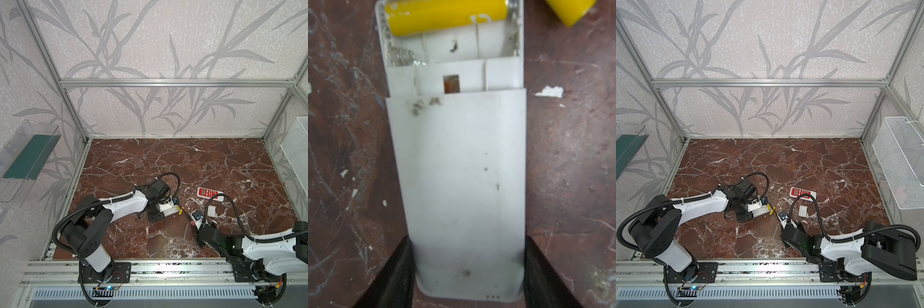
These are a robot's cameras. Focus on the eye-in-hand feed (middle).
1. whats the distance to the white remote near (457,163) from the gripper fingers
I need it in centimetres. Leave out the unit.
4.9
